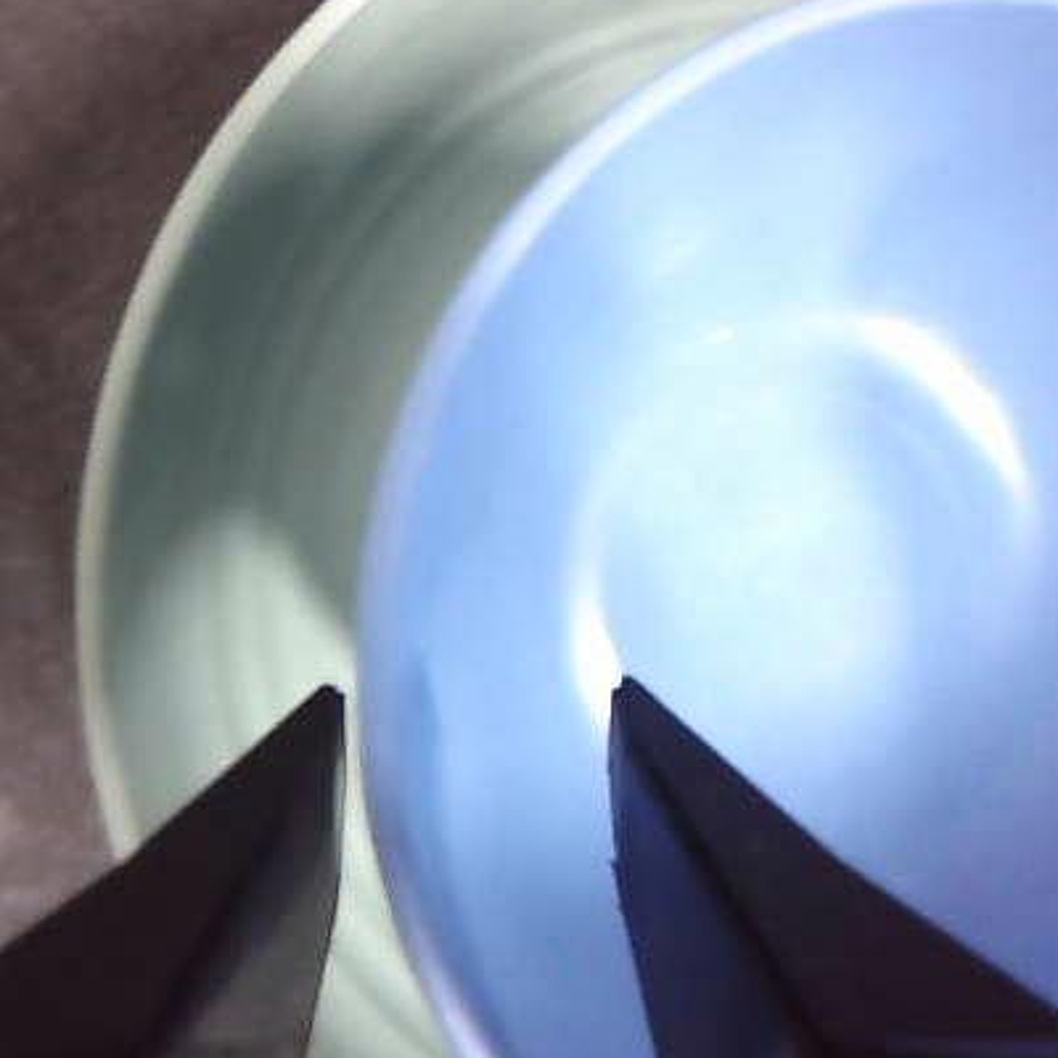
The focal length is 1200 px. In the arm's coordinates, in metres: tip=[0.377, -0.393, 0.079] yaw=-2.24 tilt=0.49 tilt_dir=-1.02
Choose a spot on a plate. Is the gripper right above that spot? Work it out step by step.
Plate: at (255, 403)
Where the gripper would land: (465, 698)
Error right in the image ≈ -0.024 m
Error up in the image ≈ 0.036 m
Image right, in the arm's axes = (cos(yaw), sin(yaw)) = (cos(-2.24), sin(-2.24)) = (-0.620, -0.784)
Image up, in the arm's axes = (-sin(yaw), cos(yaw)) = (0.784, -0.620)
Move = error right · image right + error up · image up = -0.024 · (-0.620, -0.784) + 0.036 · (0.784, -0.620) = (0.043, -0.004) m
Target = tip + move = (0.377, -0.393) + (0.043, -0.004) = (0.420, -0.397) m
Distance to move = √(0.043² + (-0.004)²) = 0.043 m
Lined up (within 0.02 m)? 0.043 ≥ 0.02, so no
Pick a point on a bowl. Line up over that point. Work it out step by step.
Bowl: at (860, 458)
Where the gripper would land: (465, 698)
Error right in the image ≈ 0.062 m
Error up in the image ≈ 0.030 m
Image right, in the arm's axes = (cos(yaw), sin(yaw)) = (cos(-2.24), sin(-2.24)) = (-0.620, -0.784)
Image up, in the arm's axes = (-sin(yaw), cos(yaw)) = (0.784, -0.620)
Move = error right · image right + error up · image up = 0.062 · (-0.620, -0.784) + 0.030 · (0.784, -0.620) = (-0.015, -0.067) m
Target = tip + move = (0.377, -0.393) + (-0.015, -0.067) = (0.362, -0.460) m
Distance to move = √((-0.015)² + (-0.067)²) = 0.069 m
Lined up to begin with (within 0.02 m)? 0.069 ≥ 0.02, so no
